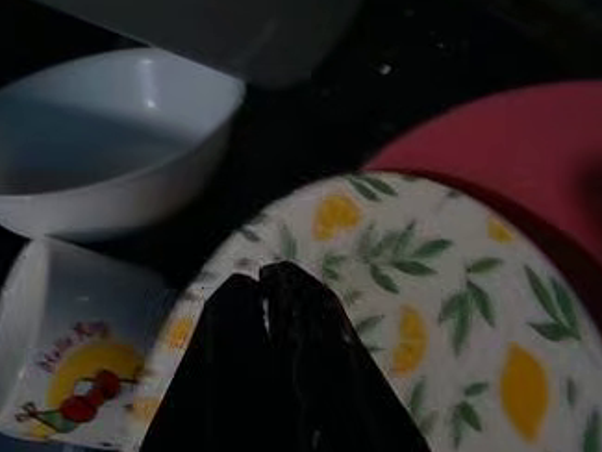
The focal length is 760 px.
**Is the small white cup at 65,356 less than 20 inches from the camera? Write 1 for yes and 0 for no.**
1

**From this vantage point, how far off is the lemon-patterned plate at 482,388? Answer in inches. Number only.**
7.1

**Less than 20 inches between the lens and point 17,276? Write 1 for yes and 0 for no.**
1

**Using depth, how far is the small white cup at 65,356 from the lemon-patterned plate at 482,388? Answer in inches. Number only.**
6.8

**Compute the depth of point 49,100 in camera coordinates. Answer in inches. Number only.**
15.3

